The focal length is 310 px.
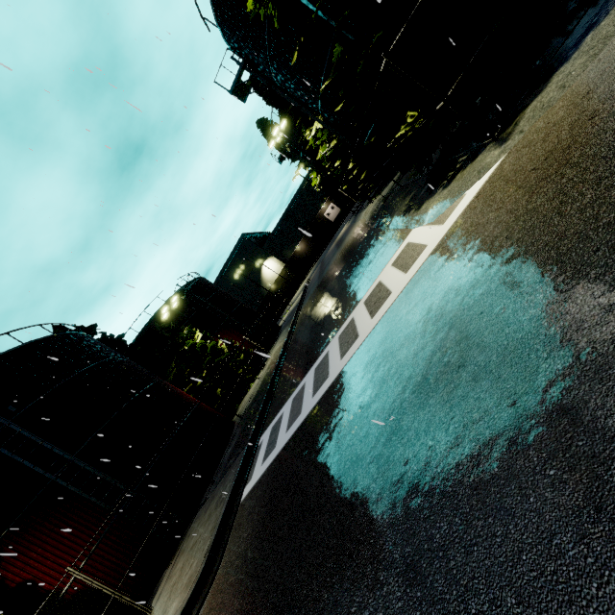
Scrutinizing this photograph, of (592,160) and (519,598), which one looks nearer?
(519,598)

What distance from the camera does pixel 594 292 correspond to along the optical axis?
8.83 ft

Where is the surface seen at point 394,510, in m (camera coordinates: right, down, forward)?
(0.94, 2.19, 3.31)

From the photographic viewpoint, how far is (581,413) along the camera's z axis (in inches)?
87.3

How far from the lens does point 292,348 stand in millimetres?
18734

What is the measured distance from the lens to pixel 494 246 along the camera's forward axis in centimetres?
463

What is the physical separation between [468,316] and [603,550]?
9.20 ft

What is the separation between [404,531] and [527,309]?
2.61 meters

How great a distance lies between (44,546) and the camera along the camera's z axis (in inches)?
469

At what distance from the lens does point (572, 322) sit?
271 centimetres

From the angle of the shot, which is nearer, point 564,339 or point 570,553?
point 570,553

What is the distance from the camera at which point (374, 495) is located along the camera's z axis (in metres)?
3.76

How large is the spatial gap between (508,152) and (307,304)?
2195 cm

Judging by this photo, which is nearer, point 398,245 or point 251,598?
point 251,598

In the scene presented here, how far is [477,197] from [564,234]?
11.0 feet

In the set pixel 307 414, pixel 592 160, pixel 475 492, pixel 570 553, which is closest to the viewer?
pixel 570 553

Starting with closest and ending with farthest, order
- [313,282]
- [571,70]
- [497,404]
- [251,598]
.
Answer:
[497,404] → [251,598] → [571,70] → [313,282]

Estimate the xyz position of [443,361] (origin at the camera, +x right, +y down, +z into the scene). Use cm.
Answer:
(181, 72, 409)

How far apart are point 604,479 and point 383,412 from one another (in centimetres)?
294

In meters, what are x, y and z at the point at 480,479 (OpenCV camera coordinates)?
(1.48, 1.46, 2.62)

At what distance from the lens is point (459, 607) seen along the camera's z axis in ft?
7.20

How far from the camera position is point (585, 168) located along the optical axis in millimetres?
3779

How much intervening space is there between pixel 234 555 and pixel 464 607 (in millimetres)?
6403
